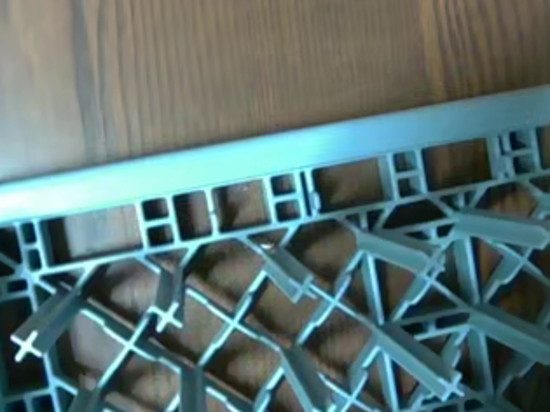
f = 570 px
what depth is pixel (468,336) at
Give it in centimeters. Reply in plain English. Depth: 32.1 cm.
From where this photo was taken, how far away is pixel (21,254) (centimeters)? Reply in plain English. Pixel (21,254) sits about 28.1 cm away.
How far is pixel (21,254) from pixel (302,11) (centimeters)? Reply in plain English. Just about 19.6 cm.
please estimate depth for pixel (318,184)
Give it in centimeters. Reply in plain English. Somewhere near 31.2 cm.
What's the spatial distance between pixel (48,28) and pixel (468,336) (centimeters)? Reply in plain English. Approximately 28.3 cm.
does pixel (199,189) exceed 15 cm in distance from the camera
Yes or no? Yes
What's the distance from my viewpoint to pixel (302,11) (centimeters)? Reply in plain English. About 31.0 cm from the camera.
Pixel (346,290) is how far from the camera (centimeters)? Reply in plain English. Pixel (346,290) sits about 31.4 cm away.
